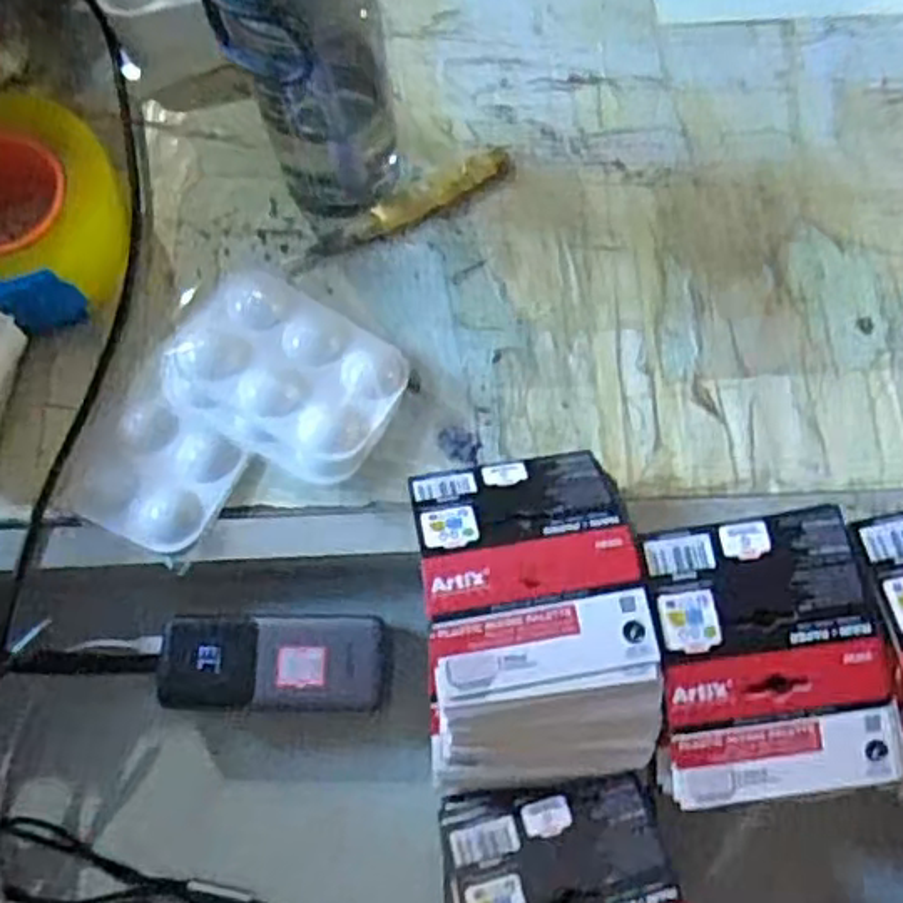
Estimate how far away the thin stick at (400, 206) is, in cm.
58.3
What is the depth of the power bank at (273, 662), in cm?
53.7
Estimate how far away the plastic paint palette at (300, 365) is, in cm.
54.9
